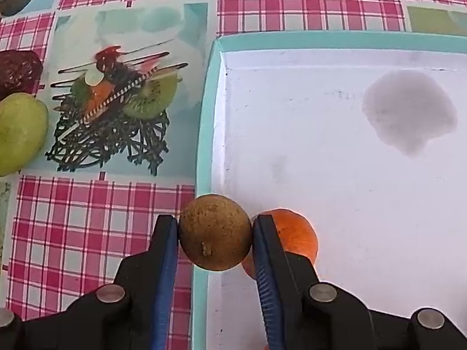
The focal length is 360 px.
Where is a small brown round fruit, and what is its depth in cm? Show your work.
Location: (214, 223)
Opposite edges: (215, 194), (215, 270)
Size in the image = 270 - 194 = 76 px
Physical size ≈ 2.6 cm
Distance from the camera = focal length · physical size / size in the image = 360 · 2.6 / 76 = 12.3 cm
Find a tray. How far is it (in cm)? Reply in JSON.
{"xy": [466, 218], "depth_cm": 16.2}
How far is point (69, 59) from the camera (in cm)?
23.5
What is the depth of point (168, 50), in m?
0.225
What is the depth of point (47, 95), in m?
0.230
